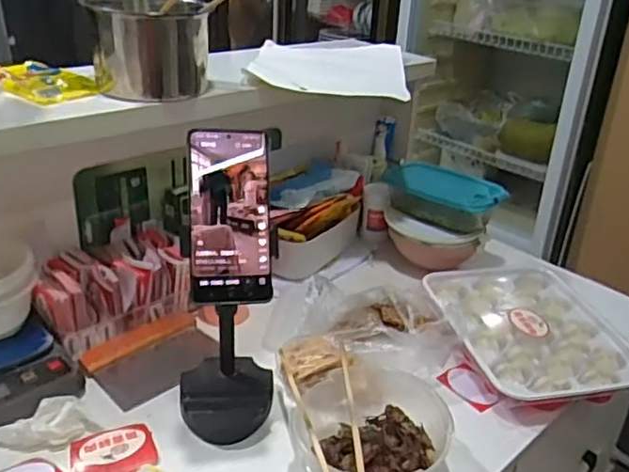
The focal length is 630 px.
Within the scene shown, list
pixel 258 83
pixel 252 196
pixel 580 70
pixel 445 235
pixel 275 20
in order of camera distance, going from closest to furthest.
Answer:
pixel 252 196
pixel 258 83
pixel 445 235
pixel 580 70
pixel 275 20

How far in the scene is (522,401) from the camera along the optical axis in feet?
2.342

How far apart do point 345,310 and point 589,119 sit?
1.122m

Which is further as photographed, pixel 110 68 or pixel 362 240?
pixel 362 240

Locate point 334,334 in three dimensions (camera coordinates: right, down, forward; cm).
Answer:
(2.4, 11.7, 75.0)

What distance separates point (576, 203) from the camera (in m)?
1.761

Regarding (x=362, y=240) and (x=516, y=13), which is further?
(x=516, y=13)

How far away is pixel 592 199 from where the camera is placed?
1.723m

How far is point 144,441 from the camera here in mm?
656

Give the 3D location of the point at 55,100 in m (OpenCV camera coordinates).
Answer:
(-0.294, -0.155, 0.737)

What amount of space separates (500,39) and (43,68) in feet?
4.378

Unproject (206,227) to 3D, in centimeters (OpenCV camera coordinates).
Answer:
(-9.7, -0.8, 57.6)

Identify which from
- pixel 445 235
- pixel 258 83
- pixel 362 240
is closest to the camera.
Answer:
pixel 258 83

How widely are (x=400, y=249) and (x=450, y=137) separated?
1122 millimetres

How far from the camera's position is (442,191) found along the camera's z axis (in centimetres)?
100.5

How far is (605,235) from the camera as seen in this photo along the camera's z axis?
1.670 m

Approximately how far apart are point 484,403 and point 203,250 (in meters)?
0.385

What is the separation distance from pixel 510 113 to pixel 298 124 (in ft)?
3.699

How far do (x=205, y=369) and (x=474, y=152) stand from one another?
1.426 meters

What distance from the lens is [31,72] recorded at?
0.814 meters

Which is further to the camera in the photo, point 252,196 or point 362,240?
point 362,240

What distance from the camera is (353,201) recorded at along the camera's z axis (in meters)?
1.041

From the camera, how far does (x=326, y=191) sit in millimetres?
1000
